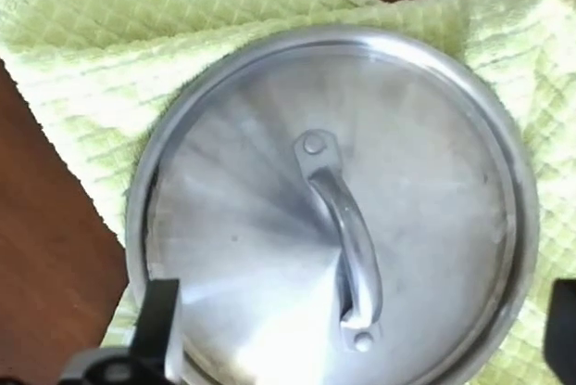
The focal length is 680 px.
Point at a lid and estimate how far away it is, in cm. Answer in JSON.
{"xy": [331, 213], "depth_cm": 28.8}
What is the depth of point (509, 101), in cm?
30.9
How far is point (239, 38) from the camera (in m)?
0.30
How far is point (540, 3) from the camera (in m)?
0.29
